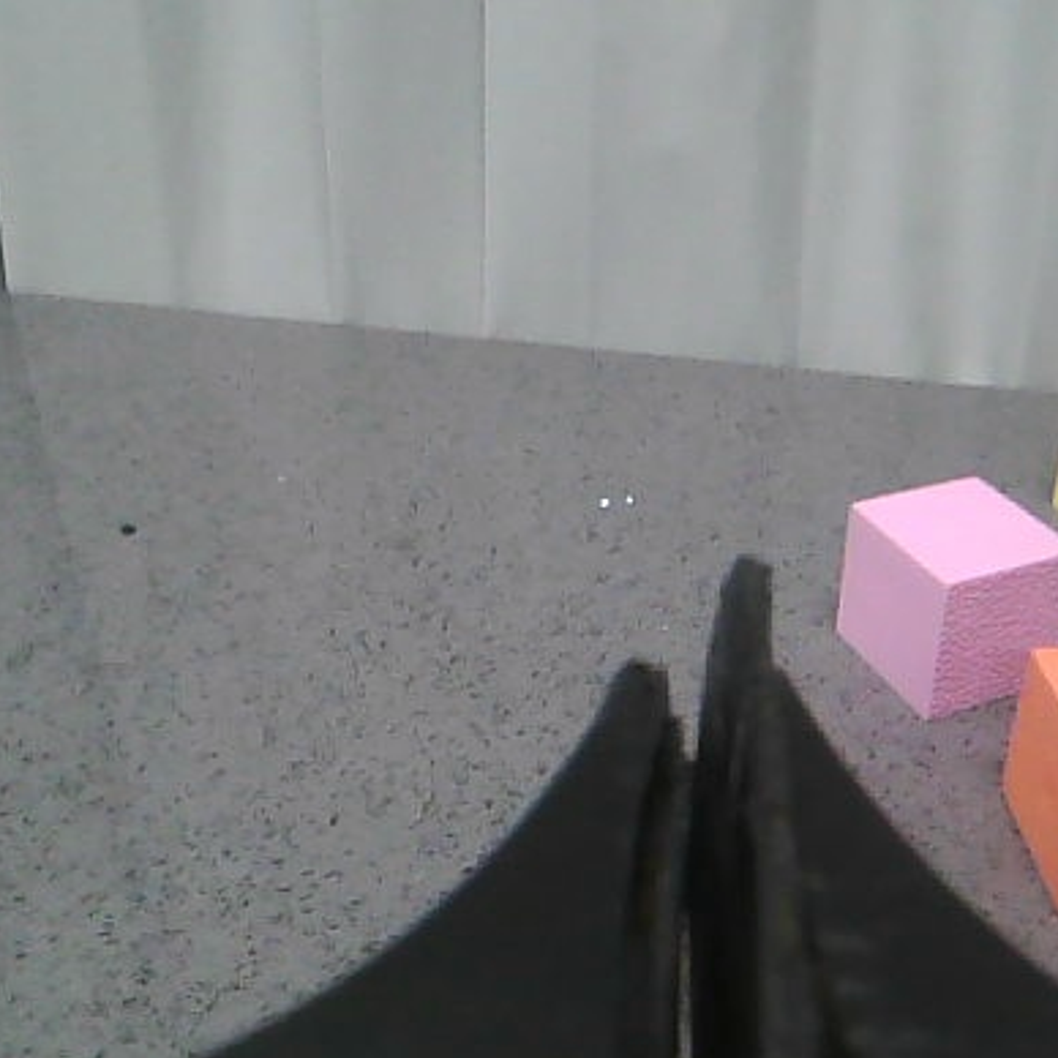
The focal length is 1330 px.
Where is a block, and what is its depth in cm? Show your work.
Position in the image: (961, 582)
Endpoints: (873, 666), (1017, 506)
Span in the image = √((1017 - 873)² + (666 - 506)²) = 215 px
True span ≈ 8.2 cm
Distance from the camera = focal length × true span / span in the image = 1330 × 8.2 / 215 = 50.7 cm
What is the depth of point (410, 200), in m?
0.763
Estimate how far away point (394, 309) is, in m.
0.794
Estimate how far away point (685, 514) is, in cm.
61.5
